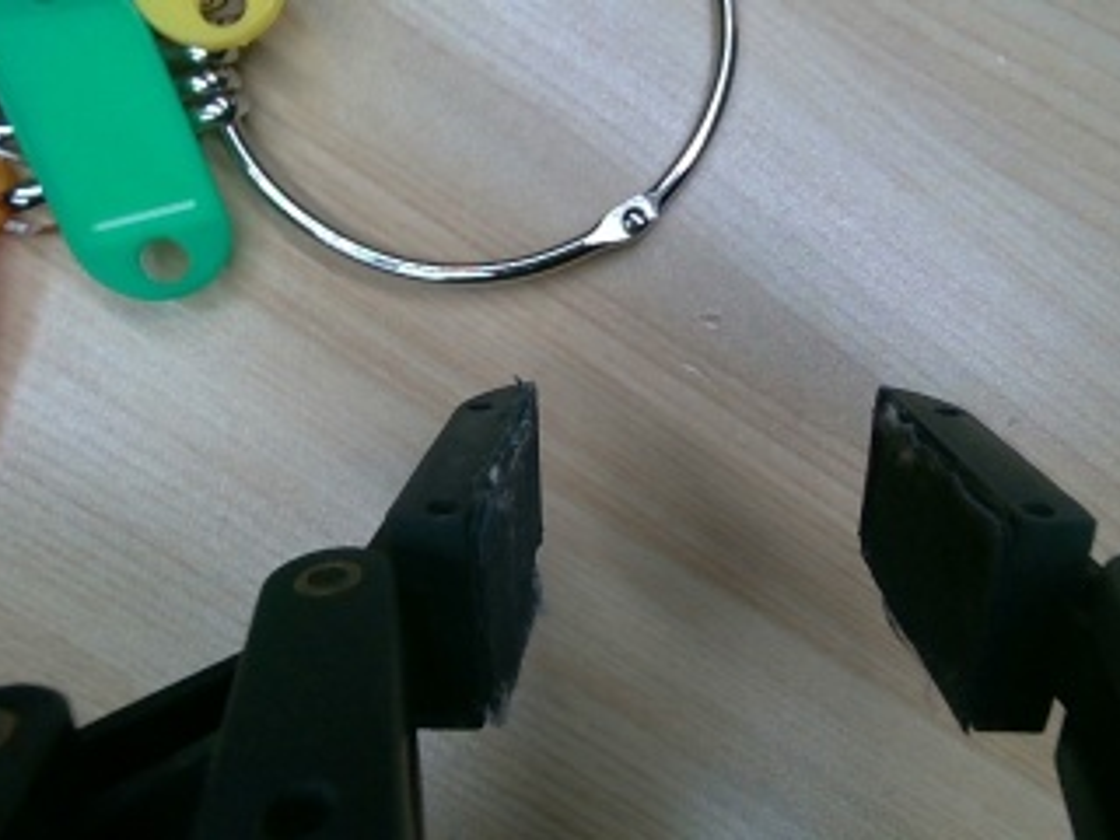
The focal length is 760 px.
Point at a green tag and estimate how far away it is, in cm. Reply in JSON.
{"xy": [68, 57], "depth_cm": 10.8}
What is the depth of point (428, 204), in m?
0.13
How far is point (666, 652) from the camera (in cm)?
13.2
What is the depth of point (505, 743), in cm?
12.9
